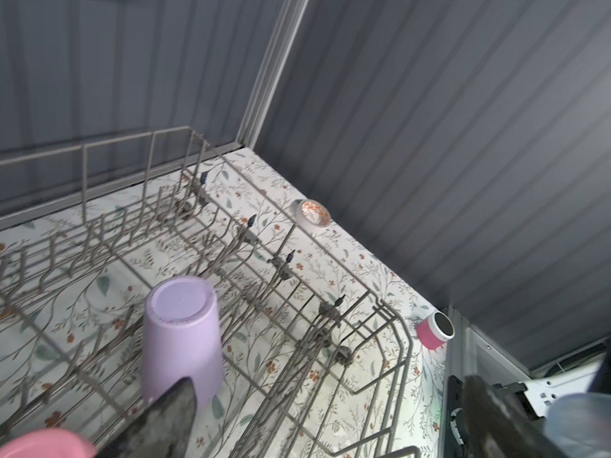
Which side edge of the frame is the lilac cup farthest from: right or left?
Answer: right
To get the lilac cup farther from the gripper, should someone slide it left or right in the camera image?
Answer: left
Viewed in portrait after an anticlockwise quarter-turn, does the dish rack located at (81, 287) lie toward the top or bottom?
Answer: bottom
